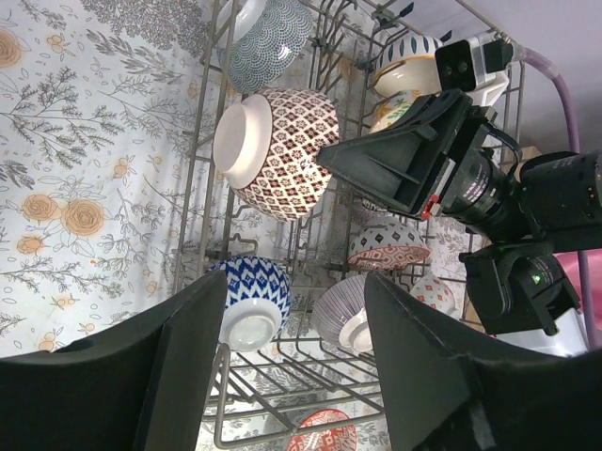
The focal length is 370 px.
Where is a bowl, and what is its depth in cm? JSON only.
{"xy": [386, 244], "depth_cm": 47.2}
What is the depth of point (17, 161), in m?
0.36
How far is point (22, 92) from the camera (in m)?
0.36
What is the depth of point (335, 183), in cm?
56.2
